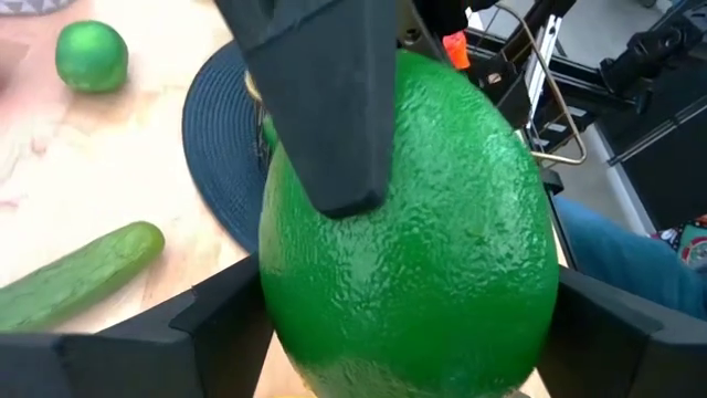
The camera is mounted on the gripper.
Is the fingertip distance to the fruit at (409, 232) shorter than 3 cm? Nope.
